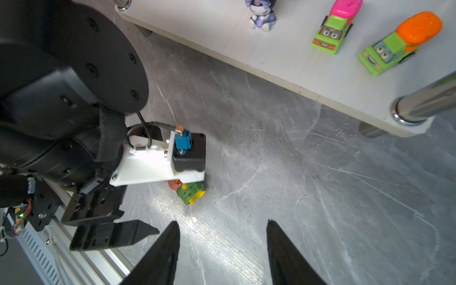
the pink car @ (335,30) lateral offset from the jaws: Right 12.2 centimeters.
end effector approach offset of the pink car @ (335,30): 13.7 centimeters.
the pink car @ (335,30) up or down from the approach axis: Up.
